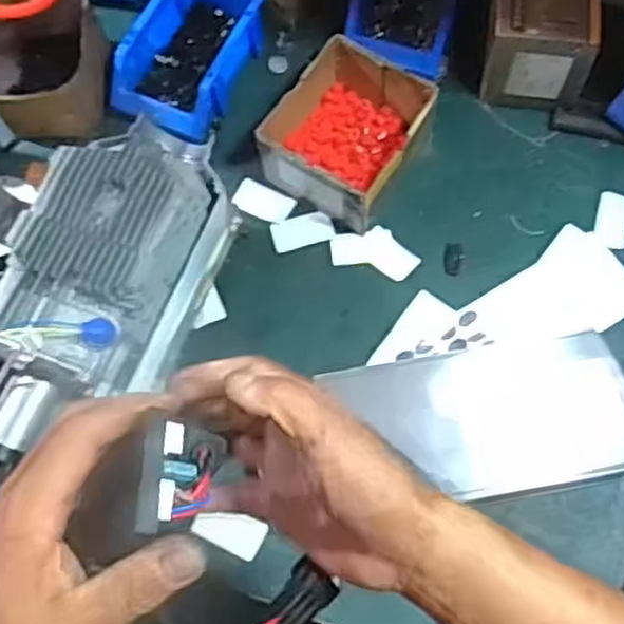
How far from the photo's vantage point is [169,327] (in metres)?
0.704

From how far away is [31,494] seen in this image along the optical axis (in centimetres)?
34.5

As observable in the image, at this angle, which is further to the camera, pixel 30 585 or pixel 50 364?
pixel 50 364

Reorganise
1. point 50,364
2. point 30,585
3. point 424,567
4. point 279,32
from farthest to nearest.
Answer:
1. point 279,32
2. point 50,364
3. point 424,567
4. point 30,585

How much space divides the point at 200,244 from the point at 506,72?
14.77 inches

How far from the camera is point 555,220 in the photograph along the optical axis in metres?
0.815

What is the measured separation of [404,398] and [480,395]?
74 mm

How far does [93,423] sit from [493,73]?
24.34 inches

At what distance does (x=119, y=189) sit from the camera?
647 millimetres

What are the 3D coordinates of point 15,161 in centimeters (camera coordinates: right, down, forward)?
(-34.3, -17.7, 90.1)

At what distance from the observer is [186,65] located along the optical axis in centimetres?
87.4

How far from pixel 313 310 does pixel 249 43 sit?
0.321m

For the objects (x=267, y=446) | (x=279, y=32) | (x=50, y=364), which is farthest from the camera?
(x=279, y=32)

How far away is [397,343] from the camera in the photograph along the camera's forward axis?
791 mm

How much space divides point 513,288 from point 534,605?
18.49 inches

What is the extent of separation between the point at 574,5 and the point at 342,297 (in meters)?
0.383

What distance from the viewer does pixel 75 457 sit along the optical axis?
351 mm

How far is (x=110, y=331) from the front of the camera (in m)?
0.620

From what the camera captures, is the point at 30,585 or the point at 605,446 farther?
the point at 605,446

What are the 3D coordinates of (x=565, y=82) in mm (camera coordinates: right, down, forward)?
(284, -256, 819)

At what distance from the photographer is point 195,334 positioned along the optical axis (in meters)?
0.802

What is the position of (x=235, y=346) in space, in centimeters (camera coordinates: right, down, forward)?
(-7.8, 3.4, 81.2)
